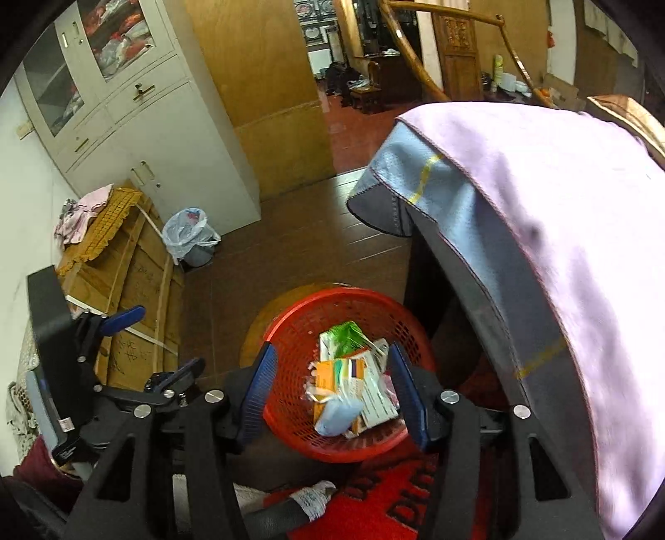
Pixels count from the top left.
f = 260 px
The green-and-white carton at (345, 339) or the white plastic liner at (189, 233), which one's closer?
The green-and-white carton

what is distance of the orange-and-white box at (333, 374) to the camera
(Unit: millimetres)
323 mm

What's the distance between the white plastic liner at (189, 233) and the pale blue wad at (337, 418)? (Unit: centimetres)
113.3 cm

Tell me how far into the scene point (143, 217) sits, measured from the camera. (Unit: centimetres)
90.7 cm

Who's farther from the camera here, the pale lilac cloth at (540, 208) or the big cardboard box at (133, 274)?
The big cardboard box

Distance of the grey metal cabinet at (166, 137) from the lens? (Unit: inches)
31.6 in

